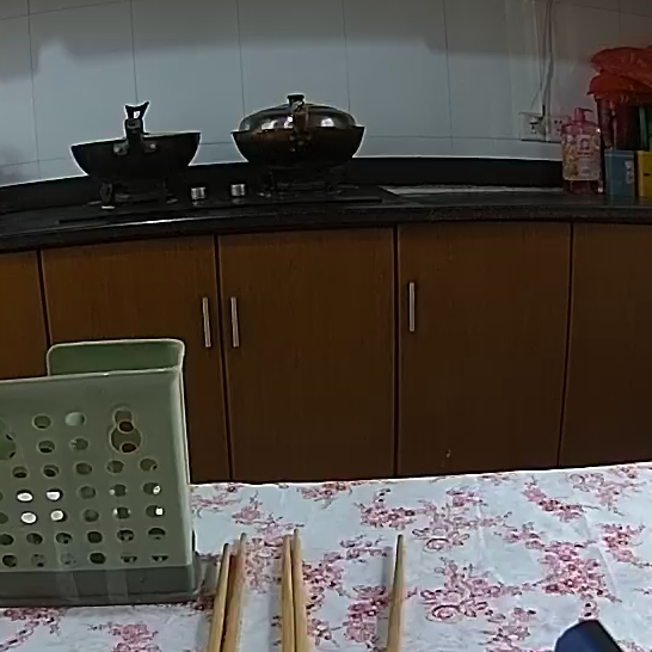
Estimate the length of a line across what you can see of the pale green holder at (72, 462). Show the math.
Physical size: about 15.2 cm
Opposite edges: (59, 344), (80, 603)
Size in pixels = sqrt((80 - 59)^2 + (603 - 344)^2) = 260 px
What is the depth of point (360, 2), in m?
1.794
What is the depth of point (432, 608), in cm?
39.8
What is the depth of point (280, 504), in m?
0.531
